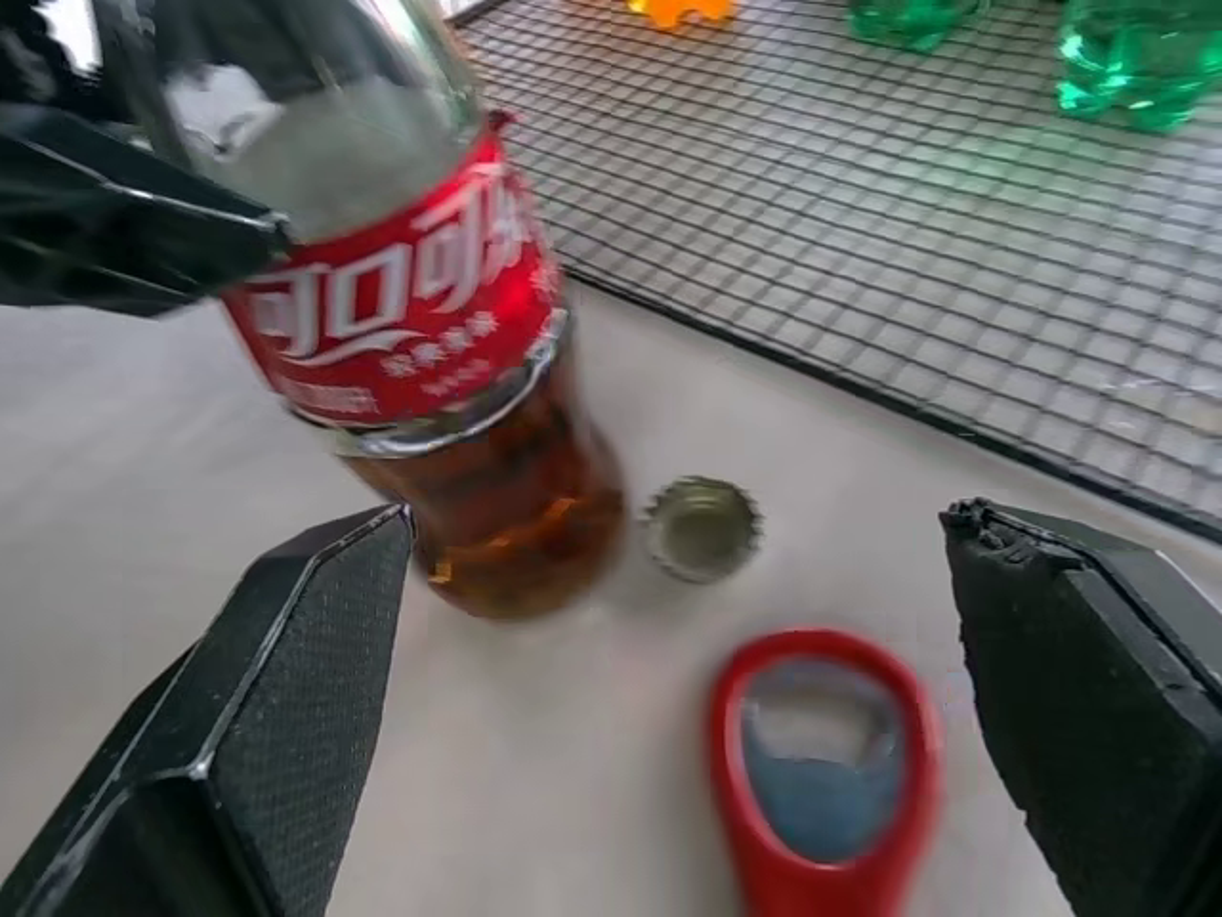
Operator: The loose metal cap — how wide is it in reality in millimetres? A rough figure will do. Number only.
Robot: 27
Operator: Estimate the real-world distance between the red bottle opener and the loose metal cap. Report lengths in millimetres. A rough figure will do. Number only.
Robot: 61
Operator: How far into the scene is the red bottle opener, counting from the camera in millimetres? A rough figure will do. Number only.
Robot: 144
